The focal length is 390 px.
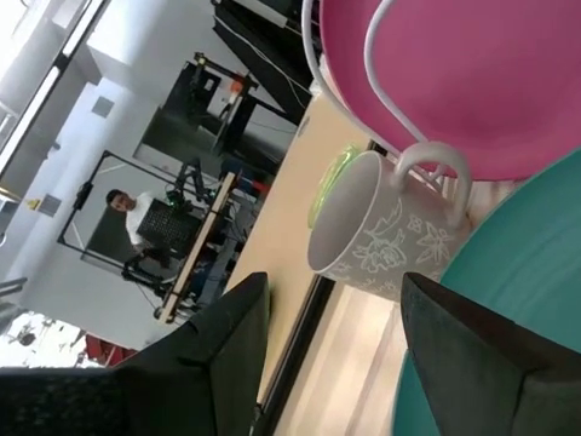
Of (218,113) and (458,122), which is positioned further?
(218,113)

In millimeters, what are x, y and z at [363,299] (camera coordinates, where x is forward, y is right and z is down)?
(414, 77, 86)

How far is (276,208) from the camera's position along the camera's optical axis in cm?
110.2

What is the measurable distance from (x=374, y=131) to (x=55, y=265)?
429.2 centimetres

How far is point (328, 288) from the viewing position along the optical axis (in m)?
0.499

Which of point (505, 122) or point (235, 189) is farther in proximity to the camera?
point (235, 189)

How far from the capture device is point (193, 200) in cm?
353.9

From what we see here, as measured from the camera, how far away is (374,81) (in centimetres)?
26.3

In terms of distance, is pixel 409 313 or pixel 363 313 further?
pixel 363 313

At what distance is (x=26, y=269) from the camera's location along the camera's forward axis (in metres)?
3.784

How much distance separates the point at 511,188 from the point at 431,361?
0.789 feet

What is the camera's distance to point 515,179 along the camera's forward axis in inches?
10.23

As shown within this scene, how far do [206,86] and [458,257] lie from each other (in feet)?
11.575

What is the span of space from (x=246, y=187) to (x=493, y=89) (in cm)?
340.0

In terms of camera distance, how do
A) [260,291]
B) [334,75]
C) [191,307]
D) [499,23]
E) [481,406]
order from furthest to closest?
[191,307] > [334,75] > [499,23] > [260,291] > [481,406]

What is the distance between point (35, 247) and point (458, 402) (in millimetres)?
4506

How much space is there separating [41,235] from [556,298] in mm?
4426

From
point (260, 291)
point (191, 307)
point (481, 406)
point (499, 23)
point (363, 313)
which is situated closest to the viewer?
point (481, 406)

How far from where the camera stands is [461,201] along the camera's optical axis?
26.3cm

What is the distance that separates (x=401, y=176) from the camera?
25.7cm

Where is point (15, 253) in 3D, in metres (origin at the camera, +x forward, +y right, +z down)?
(3.766, -2.678, 0.347)

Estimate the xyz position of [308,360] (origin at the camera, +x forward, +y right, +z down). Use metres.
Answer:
(0.466, 0.021, 0.170)

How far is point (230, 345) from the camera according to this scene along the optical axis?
66mm
